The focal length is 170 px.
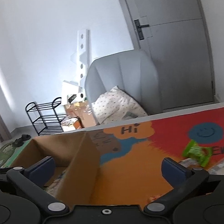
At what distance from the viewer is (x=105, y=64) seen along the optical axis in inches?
42.18

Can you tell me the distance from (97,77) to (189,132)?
781 mm

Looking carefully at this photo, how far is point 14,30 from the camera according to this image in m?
1.903

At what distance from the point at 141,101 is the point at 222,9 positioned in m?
1.056

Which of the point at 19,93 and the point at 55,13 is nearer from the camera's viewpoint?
the point at 55,13

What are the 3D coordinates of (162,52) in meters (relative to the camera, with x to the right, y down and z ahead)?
(0.562, -0.657, 1.728)

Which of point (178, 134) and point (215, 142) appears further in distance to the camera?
point (178, 134)

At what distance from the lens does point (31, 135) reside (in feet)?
8.021

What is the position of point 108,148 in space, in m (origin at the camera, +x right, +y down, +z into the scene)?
(-0.008, 0.097, 0.444)

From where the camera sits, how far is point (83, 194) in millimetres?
263

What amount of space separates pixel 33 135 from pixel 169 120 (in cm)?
243.7

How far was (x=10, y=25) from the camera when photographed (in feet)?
6.138

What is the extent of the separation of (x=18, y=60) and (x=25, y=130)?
1200 mm

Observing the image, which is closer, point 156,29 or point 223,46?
point 223,46

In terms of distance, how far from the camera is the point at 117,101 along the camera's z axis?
3.265 ft

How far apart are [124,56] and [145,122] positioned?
664 millimetres

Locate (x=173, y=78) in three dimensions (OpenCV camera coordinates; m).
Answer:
(0.710, -0.385, 1.832)

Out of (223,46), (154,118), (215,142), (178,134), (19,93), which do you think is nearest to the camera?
(215,142)

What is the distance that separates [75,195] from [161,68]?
1798 mm

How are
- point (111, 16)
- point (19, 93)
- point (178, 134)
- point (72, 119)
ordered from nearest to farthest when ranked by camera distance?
point (178, 134) → point (111, 16) → point (72, 119) → point (19, 93)

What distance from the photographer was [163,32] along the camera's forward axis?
64.03 inches

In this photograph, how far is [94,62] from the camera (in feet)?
3.578

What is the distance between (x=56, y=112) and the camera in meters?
2.079
